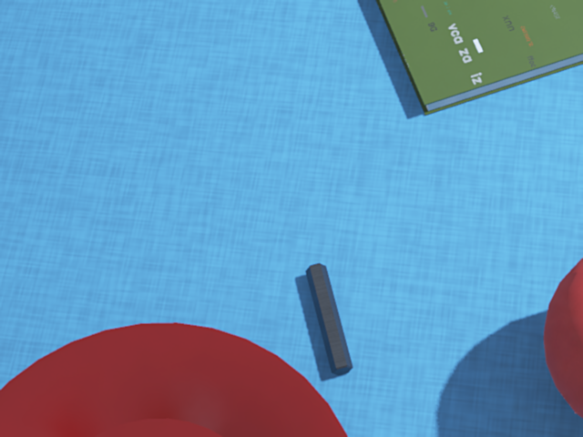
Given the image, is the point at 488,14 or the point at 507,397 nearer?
the point at 507,397

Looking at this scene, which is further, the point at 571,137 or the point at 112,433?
the point at 571,137

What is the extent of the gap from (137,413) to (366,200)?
13.7 centimetres

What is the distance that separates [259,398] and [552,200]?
155 mm

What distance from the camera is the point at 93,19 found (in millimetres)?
706

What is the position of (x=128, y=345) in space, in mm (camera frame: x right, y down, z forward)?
(-68, 53, 606)

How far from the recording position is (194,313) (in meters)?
0.63

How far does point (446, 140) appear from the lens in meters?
0.65

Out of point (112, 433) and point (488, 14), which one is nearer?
point (112, 433)

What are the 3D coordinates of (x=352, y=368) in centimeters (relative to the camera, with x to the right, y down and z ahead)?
(2.6, 6.2, 60.6)

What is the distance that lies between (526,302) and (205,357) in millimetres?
136

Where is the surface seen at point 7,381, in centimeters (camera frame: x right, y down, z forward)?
(-12.1, 7.0, 62.0)

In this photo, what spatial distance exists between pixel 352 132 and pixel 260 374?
128 mm

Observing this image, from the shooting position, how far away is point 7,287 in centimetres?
64.2

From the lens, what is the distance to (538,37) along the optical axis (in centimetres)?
66.1

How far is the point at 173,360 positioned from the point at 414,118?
15.8 cm

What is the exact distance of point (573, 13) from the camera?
666 mm

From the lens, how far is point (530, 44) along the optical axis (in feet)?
2.17

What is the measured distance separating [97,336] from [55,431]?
4.2cm

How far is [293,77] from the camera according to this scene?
678 mm

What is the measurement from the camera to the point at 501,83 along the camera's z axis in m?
0.66
